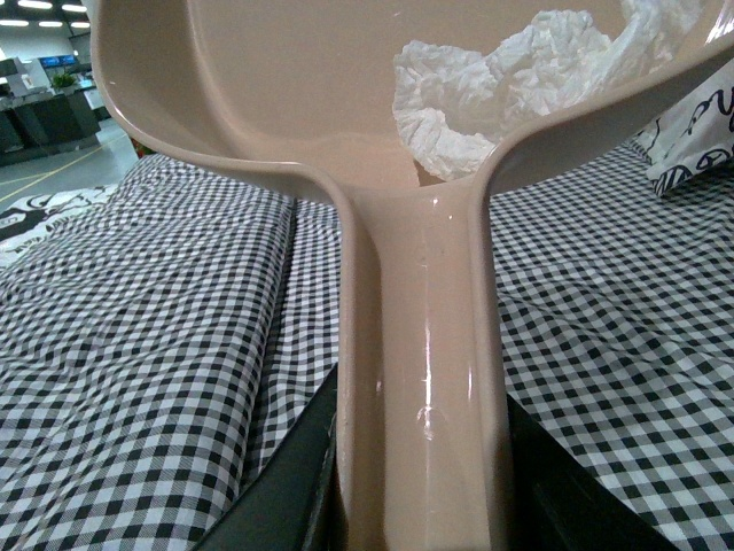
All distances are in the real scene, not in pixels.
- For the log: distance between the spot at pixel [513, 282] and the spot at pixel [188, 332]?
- 41.1 cm.
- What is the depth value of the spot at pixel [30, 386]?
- 47.5 cm.
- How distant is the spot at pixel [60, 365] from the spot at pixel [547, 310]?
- 56.2 cm.
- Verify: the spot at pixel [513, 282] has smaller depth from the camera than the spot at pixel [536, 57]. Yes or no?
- No.
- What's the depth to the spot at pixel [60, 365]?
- 50.7 cm.
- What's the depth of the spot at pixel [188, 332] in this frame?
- 51.8 cm.
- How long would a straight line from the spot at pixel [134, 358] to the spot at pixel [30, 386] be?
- 10.6 cm.
